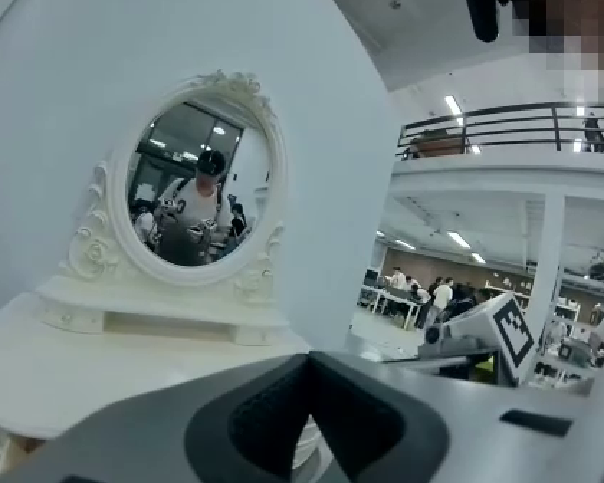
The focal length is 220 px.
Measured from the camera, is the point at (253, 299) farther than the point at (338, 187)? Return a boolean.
False
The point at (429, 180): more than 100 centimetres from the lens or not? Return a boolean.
True
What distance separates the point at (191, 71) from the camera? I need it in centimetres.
54.4 centimetres
